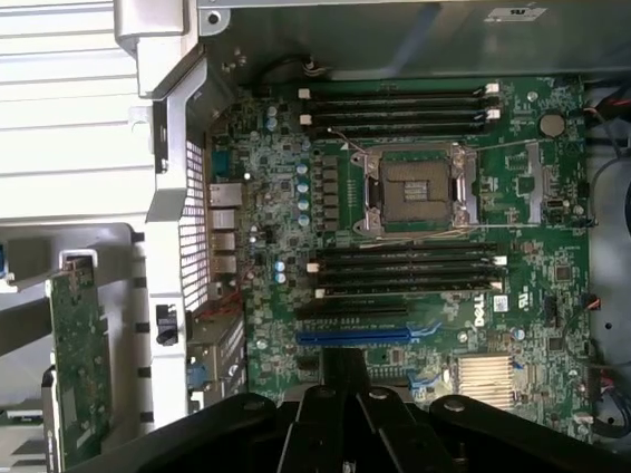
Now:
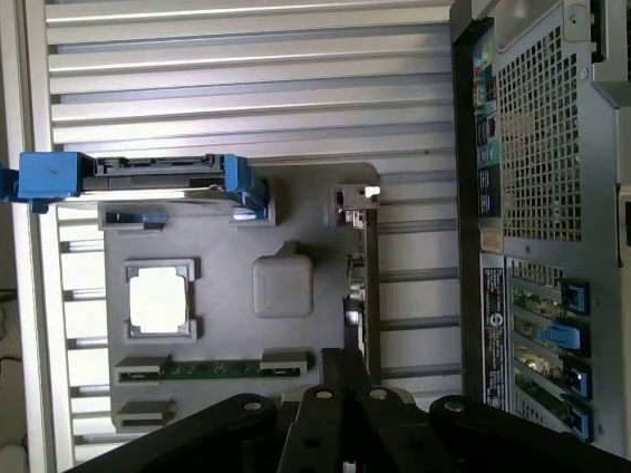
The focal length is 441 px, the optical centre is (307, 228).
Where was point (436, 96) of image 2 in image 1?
hidden
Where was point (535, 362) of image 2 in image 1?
hidden
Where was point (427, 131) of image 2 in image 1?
hidden
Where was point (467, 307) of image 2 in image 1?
hidden
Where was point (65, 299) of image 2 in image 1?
out of view
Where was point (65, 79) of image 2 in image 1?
out of view
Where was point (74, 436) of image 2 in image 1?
out of view
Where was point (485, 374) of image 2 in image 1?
hidden
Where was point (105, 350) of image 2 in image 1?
out of view
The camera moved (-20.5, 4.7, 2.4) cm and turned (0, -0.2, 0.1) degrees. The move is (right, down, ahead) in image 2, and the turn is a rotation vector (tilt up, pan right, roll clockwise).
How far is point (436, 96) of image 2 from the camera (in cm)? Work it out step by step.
In image 1: hidden, so can't triangulate
Depth ≈ 35.3 cm
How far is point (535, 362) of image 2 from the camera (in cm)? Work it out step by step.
In image 1: hidden, so can't triangulate
Depth ≈ 28.4 cm
